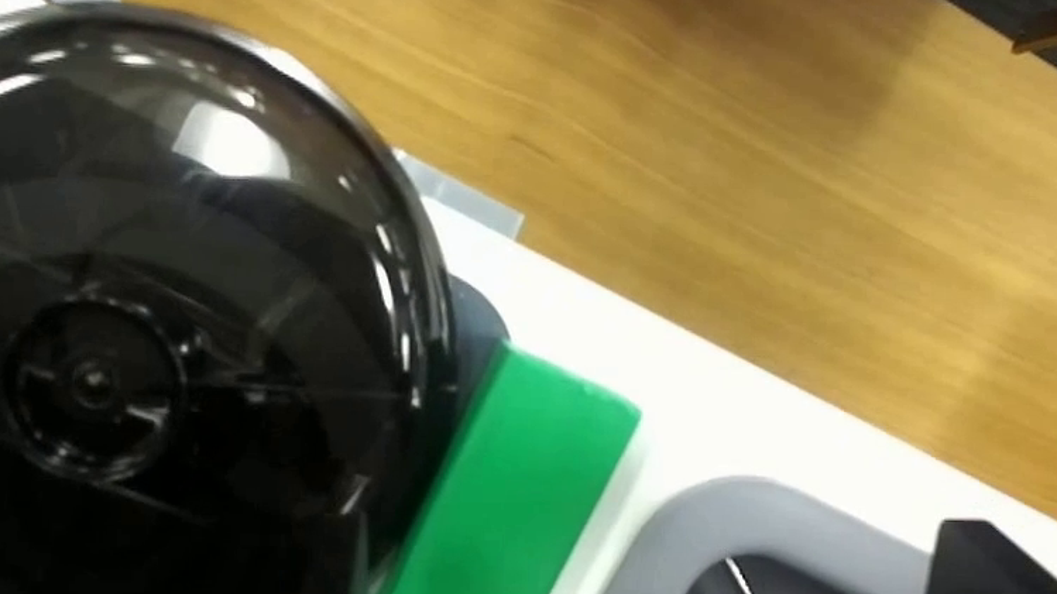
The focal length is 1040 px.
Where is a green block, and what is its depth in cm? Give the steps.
Position in the image: (545, 435)
Edges: (424, 502), (559, 572)
Span in pixels = √((559 − 424)² + (572 − 502)²) = 152 px
True span ≈ 3.0 cm
Distance = focal length × true span / span in pixels = 1040 × 3.0 / 152 = 20.5 cm
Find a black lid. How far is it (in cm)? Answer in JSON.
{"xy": [117, 329], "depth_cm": 18.2}
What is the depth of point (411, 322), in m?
0.190
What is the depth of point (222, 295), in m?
0.183
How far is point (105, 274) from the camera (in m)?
0.179
